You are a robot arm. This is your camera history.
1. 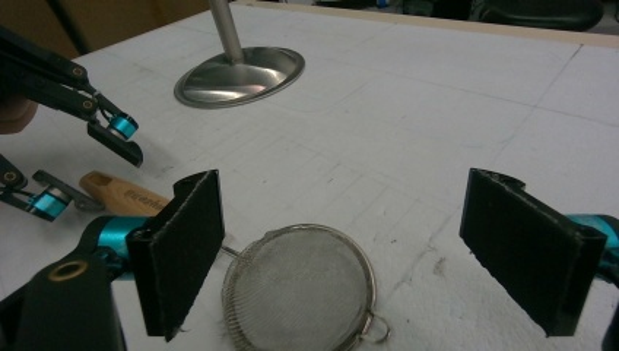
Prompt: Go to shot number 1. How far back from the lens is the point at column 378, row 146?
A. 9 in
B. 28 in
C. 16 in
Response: A.

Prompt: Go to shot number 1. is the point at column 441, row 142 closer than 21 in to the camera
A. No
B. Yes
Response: B.

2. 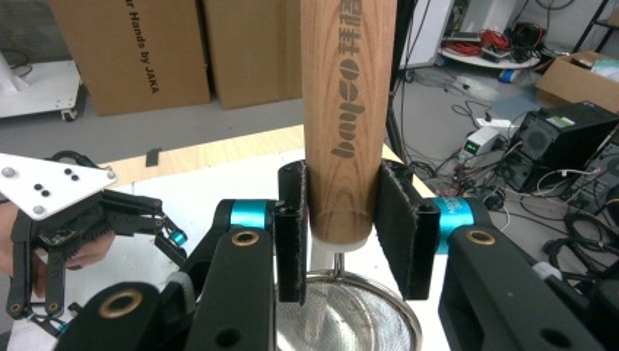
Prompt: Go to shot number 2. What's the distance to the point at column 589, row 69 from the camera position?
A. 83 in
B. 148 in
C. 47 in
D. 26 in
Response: A.

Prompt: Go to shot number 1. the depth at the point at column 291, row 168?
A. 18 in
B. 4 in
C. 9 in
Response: C.

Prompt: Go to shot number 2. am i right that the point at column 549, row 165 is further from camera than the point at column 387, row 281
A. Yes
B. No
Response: A.

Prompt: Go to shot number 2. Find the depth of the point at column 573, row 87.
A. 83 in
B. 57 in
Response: A.

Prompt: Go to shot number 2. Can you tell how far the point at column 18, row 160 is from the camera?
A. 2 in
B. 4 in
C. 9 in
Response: C.

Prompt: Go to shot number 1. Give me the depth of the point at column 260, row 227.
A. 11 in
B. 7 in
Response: B.

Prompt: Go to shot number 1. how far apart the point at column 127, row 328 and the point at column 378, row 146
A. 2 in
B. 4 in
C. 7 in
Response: C.

